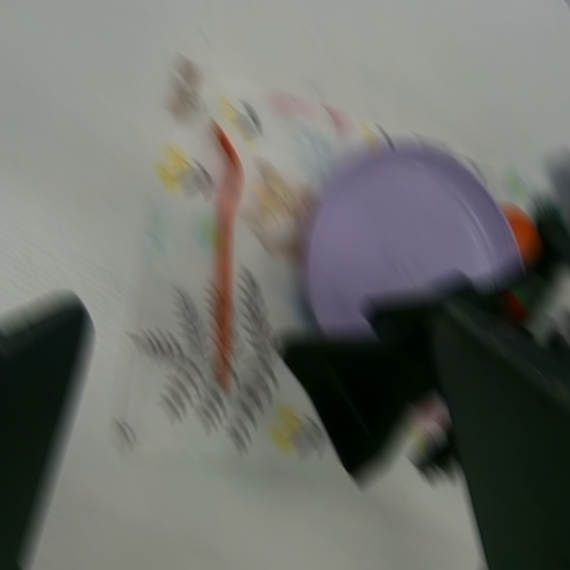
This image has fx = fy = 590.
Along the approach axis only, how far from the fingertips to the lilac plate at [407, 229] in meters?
0.221 m.
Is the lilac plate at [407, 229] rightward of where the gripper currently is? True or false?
True.
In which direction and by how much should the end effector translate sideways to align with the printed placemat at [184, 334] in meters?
Left 0.056 m.
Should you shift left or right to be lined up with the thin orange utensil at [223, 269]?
Left.
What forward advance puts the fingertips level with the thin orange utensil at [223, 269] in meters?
0.155 m.
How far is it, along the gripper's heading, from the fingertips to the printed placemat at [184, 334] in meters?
0.113 m.
